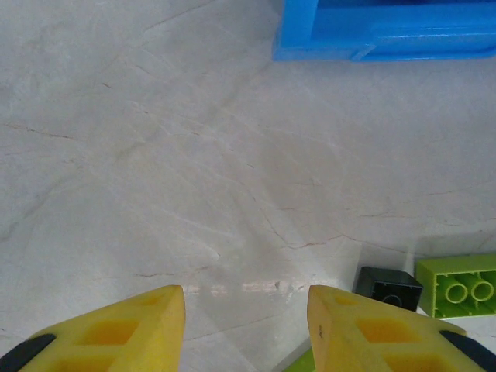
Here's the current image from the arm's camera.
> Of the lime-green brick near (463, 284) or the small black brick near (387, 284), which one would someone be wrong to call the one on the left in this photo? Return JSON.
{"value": "the lime-green brick"}
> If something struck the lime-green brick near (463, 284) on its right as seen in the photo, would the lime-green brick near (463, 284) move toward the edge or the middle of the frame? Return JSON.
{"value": "the middle"}
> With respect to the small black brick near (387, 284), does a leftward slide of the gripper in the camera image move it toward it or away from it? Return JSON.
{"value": "away from it"}
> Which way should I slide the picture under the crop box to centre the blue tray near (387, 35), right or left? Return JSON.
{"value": "left"}
